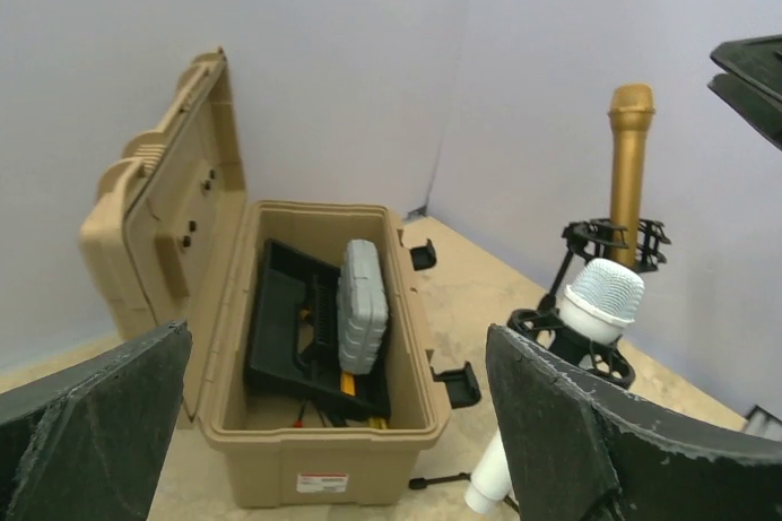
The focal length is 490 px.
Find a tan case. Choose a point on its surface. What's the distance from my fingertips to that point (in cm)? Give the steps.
Where the fingertips would meet: pixel (338, 333), depth ≈ 14.8 cm
Tan case: pixel (175, 233), depth ≈ 48.0 cm
Forward = object depth − fingertip depth = 48.0 − 14.8 = 33.2 cm
Right of the fingertips ≈ -17.9 cm
Down from the fingertips ≈ -4.5 cm
Distance = √(forward² + right² + down²) = √(33.2² + (-17.9)² + (-4.5)²) = 38.0 cm
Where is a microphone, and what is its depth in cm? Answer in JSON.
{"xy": [631, 103], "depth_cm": 54.7}
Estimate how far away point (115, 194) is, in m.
0.317
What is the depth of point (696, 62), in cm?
69.8
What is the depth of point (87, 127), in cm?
60.8
